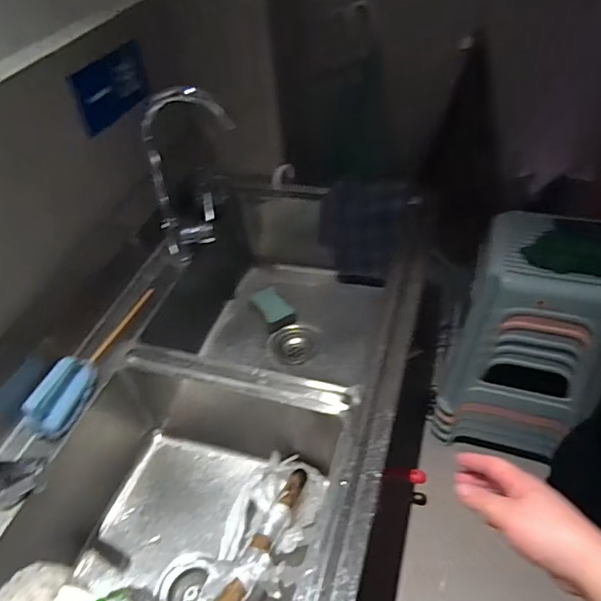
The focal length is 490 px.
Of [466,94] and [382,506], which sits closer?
[466,94]

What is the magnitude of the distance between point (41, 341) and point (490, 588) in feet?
3.85

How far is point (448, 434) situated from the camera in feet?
4.84

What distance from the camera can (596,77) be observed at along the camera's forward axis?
1.06 m

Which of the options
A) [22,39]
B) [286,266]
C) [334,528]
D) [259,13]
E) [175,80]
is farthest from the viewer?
[286,266]

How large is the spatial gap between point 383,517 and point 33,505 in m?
0.89

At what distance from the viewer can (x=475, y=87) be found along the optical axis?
1.18m

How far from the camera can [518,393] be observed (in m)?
1.29

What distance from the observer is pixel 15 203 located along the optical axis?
75.5cm

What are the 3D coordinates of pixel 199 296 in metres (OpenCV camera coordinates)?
(-0.231, -0.010, 1.114)

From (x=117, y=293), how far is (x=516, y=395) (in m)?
1.01

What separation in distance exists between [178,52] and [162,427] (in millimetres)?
820

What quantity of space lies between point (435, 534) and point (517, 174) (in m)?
0.95

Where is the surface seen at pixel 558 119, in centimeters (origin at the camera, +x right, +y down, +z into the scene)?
(57.8, -40.7, 114.0)

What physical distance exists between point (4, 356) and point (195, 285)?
1.416 feet

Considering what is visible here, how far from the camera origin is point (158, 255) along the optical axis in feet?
3.40

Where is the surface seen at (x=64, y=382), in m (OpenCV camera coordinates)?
(-0.378, 0.132, 0.776)

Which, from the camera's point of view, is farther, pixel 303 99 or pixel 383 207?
pixel 303 99

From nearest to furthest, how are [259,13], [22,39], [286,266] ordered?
[22,39], [259,13], [286,266]

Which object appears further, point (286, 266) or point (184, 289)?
point (286, 266)

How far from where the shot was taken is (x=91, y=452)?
840 mm

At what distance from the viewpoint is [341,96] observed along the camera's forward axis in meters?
1.25

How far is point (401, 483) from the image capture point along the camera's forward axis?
53.13 inches
